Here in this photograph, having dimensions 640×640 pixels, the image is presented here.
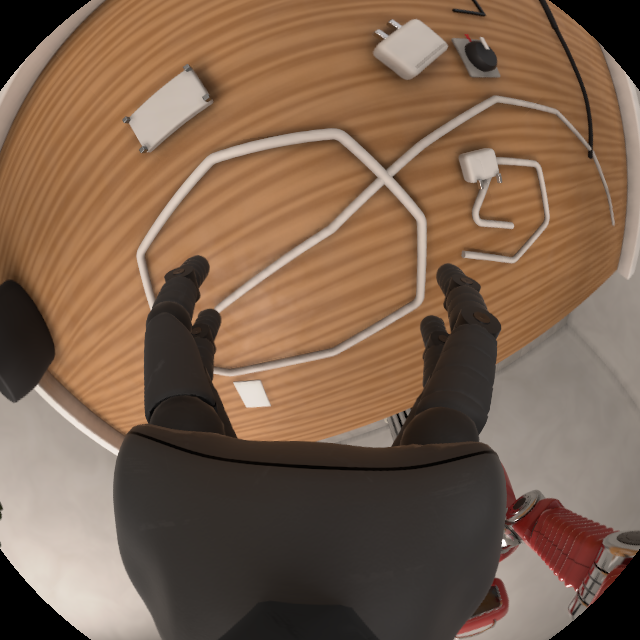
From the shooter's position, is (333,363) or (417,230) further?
(333,363)

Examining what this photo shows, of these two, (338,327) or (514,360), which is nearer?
(338,327)

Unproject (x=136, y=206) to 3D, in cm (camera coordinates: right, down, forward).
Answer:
(-21.2, -13.1, 19.4)

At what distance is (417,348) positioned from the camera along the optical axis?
0.362 m

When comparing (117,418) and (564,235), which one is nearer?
(564,235)

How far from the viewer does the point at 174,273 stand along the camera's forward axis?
0.099 meters

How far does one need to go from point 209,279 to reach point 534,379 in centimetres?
246.2

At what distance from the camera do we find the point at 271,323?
307mm

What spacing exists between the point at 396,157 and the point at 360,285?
0.519 ft

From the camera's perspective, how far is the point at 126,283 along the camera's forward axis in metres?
0.245

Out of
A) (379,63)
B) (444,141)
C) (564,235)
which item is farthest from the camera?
(564,235)

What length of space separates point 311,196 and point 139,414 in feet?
1.919

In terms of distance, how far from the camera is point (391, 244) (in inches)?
10.18

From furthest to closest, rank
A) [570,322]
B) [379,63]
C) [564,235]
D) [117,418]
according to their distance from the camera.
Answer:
1. [570,322]
2. [117,418]
3. [564,235]
4. [379,63]

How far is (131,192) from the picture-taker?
0.183m

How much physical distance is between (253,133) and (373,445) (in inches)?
87.04

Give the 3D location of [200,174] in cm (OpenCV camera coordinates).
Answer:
(-11.9, -14.5, 18.5)

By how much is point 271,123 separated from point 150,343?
227mm

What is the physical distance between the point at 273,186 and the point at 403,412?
0.768m

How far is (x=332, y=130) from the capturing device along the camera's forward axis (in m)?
0.173

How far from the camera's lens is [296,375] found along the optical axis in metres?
0.369

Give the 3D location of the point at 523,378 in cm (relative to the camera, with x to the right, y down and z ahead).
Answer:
(184.5, 53.0, 154.6)

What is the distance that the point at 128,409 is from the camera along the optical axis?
16.08 inches
